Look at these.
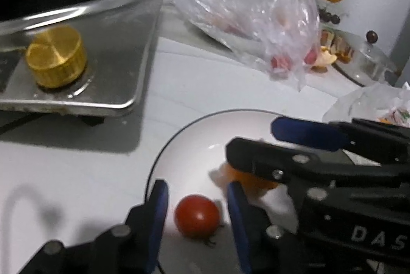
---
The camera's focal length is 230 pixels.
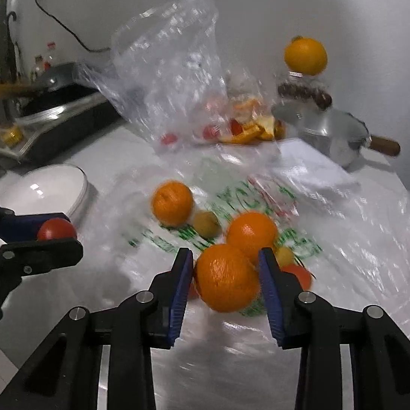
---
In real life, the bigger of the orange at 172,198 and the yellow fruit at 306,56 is the yellow fruit.
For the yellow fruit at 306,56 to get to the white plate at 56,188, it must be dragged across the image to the left.
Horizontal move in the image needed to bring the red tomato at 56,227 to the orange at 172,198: right.
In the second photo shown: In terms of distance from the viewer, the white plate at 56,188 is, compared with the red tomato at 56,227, farther.
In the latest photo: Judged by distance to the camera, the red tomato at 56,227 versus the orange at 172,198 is closer.
